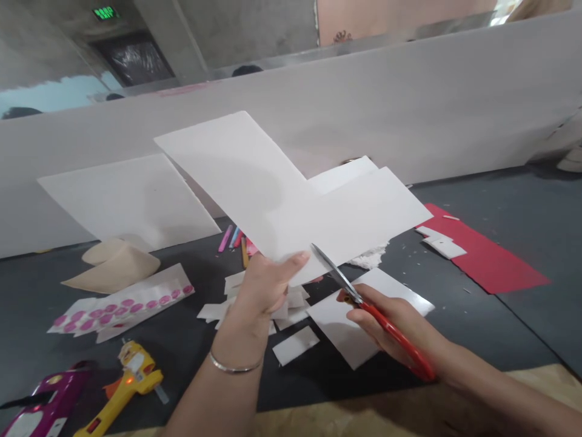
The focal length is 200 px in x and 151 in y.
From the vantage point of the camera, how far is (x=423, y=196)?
0.568m

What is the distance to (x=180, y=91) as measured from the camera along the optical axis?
363mm

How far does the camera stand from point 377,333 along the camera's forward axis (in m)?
0.195

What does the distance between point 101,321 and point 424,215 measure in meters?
0.556

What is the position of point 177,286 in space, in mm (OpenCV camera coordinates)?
(-248, 196, 425)

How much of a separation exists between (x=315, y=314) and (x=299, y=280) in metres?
0.146

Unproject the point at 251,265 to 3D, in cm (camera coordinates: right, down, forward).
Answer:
(-5.0, 7.9, 24.5)

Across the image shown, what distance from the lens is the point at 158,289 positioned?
0.415m

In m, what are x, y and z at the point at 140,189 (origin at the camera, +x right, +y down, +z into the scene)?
(-0.350, -0.089, 0.458)

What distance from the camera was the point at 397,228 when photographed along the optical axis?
0.269 m

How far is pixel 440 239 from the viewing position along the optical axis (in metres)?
0.415

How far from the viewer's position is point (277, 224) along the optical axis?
0.259 metres

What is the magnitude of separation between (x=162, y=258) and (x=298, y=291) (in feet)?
1.267

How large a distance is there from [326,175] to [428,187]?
1.591 feet

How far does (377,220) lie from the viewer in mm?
268

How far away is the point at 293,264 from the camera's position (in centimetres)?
23.1

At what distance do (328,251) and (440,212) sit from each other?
41.8 cm
